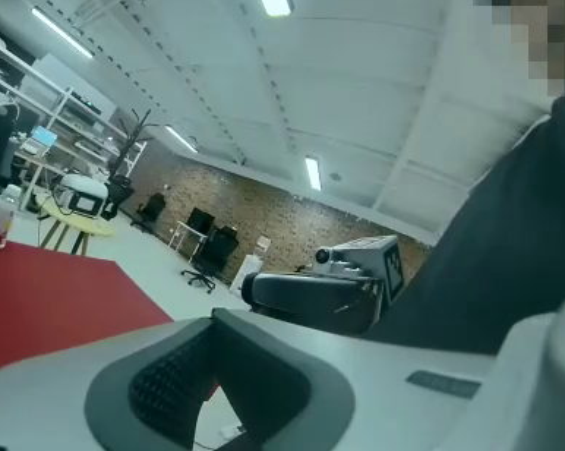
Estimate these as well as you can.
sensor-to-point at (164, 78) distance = 9ft
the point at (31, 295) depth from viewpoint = 1ft
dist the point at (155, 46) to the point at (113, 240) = 10ft
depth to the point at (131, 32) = 6ft
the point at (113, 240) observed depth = 10ft
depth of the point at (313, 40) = 6ft
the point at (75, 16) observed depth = 5ft
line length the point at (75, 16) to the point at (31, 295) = 13ft
